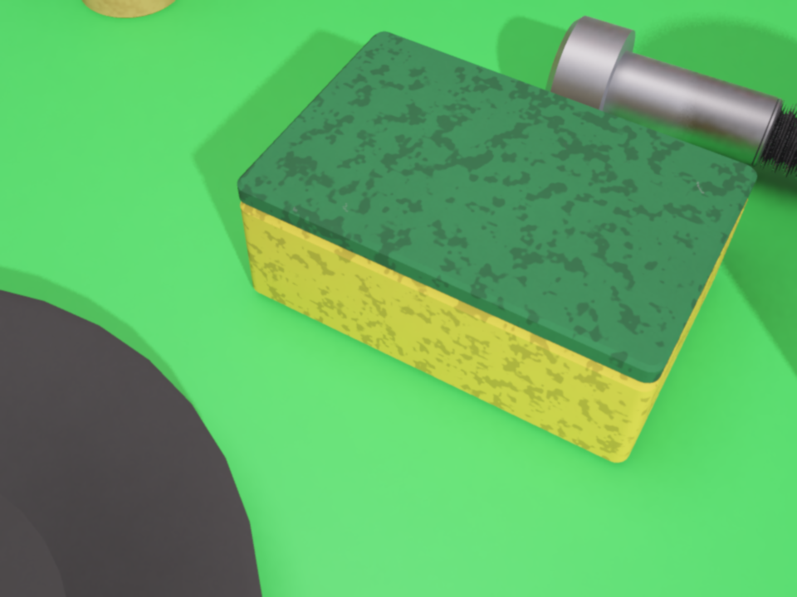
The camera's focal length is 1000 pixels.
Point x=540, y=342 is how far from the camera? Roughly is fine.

21 cm from the camera.

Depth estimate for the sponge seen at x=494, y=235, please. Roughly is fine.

It's about 21 cm away.

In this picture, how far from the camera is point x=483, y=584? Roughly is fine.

Roughly 21 cm.

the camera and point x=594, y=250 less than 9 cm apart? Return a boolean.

false

